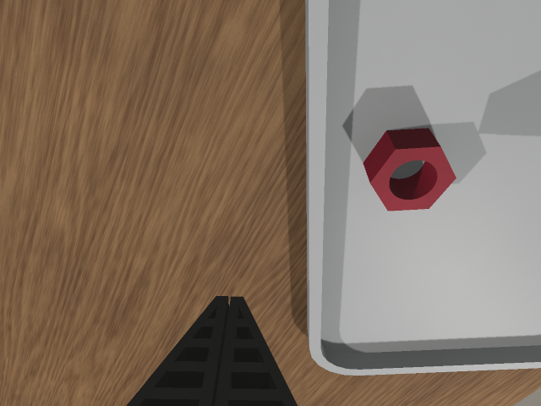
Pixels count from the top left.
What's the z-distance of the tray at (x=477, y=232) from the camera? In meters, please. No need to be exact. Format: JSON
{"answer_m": 0.23}
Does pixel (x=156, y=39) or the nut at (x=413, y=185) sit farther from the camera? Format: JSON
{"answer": "nut at (x=413, y=185)"}
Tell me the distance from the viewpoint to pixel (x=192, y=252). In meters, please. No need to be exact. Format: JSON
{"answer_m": 0.24}
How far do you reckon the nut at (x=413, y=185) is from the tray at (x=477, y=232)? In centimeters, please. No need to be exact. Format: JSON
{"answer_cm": 6}
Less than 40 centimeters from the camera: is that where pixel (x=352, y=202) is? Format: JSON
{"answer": true}
